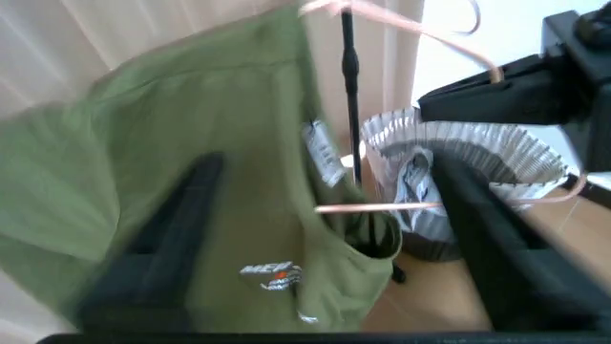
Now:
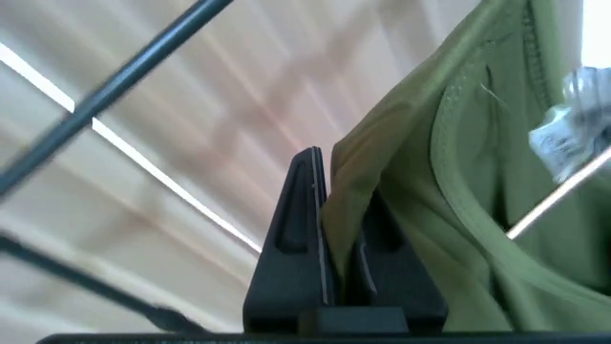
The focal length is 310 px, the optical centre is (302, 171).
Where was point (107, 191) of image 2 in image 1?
out of view
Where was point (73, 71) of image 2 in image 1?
out of view
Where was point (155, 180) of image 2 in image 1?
out of view
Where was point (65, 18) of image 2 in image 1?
out of view
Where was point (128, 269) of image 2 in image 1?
out of view
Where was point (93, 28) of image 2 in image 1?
out of view
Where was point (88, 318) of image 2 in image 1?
out of view
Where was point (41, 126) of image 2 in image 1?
out of view
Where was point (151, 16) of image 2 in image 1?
out of view
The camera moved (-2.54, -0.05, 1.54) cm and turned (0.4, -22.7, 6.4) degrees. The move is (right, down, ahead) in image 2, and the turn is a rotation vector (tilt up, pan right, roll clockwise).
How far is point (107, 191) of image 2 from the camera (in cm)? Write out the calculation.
Same point in image 1: out of view, so can't triangulate
Depth by eye ~ 64.2 cm
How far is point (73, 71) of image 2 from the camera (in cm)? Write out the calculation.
Same point in image 1: out of view, so can't triangulate
Depth by eye ~ 50.2 cm
